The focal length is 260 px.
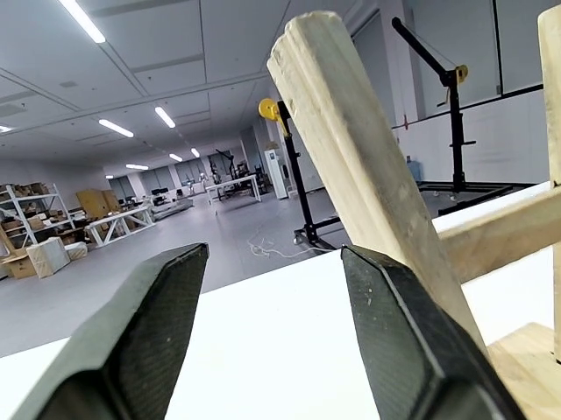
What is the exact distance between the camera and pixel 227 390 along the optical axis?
247mm

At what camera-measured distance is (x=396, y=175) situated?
0.099 metres

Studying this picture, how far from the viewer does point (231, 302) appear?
0.404 meters

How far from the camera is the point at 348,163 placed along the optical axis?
10.0 centimetres

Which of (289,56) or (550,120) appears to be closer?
(289,56)

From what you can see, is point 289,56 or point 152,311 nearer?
point 152,311

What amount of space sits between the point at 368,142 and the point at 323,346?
0.751ft

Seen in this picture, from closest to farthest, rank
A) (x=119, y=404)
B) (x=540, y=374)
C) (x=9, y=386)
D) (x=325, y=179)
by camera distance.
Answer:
1. (x=119, y=404)
2. (x=325, y=179)
3. (x=540, y=374)
4. (x=9, y=386)

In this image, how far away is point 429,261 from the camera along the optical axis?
10.4cm

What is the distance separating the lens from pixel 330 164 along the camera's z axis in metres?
0.112

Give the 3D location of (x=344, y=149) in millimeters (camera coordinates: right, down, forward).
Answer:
(24, -30, 99)

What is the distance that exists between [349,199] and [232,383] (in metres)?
0.224

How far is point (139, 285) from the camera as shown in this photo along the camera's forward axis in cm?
6.4

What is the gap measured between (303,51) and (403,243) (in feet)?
0.258

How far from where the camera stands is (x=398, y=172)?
0.326 ft

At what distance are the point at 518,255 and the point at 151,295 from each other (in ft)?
0.523

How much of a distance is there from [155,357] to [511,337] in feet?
0.832

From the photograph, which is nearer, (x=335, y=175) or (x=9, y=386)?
(x=335, y=175)

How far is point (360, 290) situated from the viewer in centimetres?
8.4

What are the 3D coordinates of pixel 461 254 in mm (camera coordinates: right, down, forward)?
(83, 11, 122)

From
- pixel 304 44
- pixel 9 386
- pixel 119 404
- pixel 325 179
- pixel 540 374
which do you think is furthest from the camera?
pixel 9 386

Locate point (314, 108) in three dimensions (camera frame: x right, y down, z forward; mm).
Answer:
(13, -47, 103)
